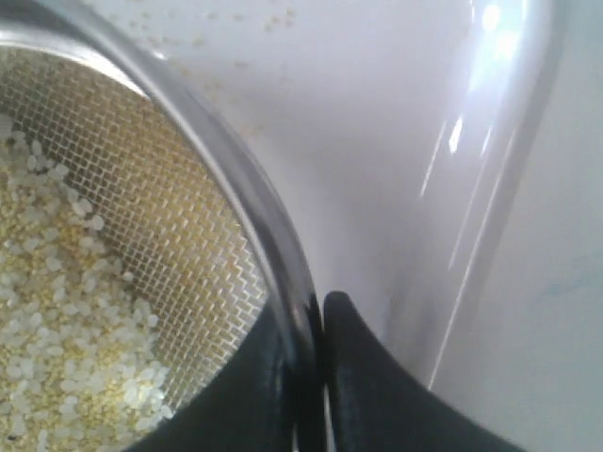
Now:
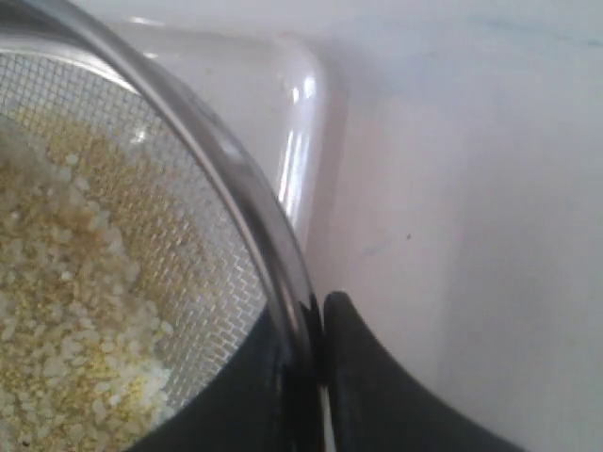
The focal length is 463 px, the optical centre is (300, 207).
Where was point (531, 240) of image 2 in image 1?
out of view
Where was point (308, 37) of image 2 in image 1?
out of view
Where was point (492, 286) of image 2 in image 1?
out of view
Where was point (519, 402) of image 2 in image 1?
out of view
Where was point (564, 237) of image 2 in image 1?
out of view
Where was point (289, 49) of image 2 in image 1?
out of view
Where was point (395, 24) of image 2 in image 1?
out of view
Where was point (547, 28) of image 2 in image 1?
out of view
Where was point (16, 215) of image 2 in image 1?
out of view
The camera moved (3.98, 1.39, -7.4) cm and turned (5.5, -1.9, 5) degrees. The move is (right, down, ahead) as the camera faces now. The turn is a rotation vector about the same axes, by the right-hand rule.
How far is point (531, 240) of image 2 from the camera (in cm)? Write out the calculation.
Match in image 1: out of view, so can't triangulate
Depth ~ 18.1 cm
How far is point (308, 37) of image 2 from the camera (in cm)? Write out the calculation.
Match in image 1: out of view, so can't triangulate
Depth ~ 19.4 cm
